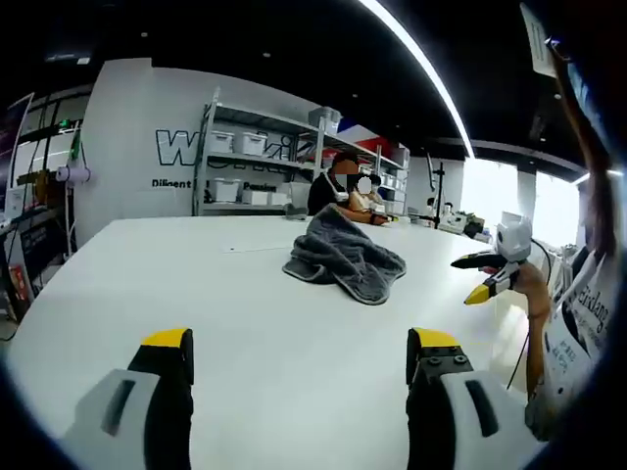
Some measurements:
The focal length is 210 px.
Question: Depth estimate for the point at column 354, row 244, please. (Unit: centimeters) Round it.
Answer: 49

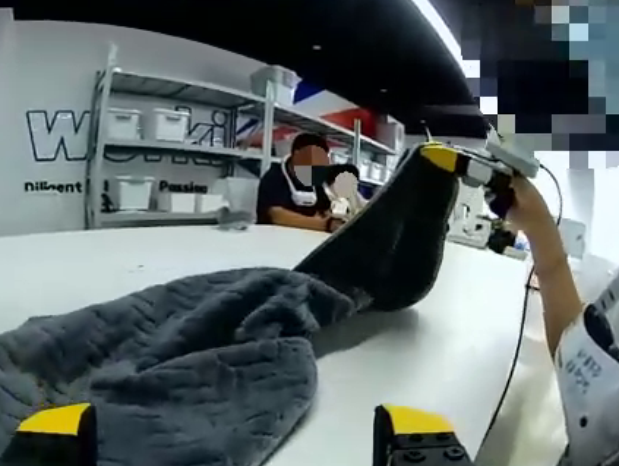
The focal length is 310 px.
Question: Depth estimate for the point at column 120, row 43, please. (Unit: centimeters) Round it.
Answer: 211

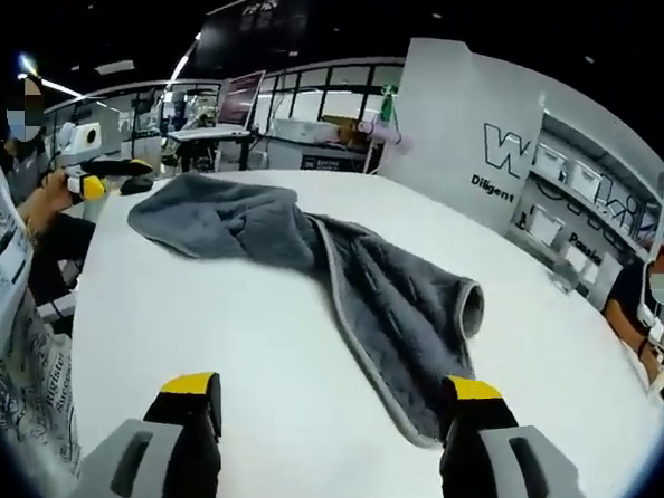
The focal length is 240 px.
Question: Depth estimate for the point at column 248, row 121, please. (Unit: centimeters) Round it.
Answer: 70

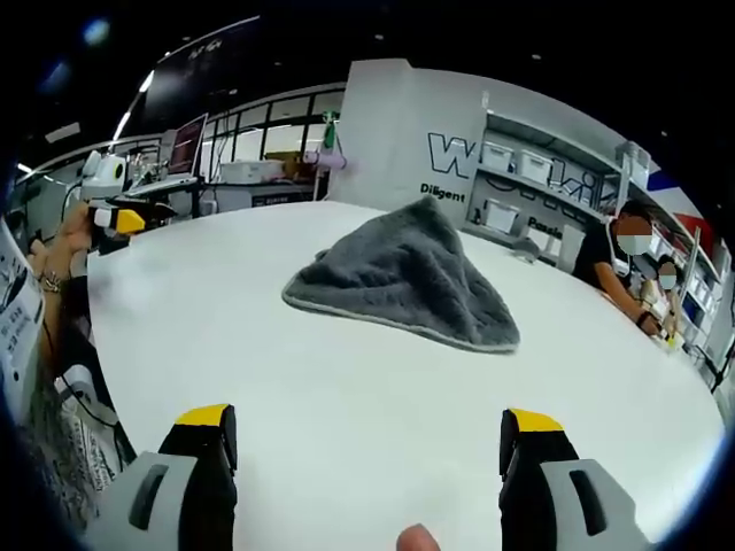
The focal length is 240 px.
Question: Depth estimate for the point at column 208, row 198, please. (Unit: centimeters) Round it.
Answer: 207

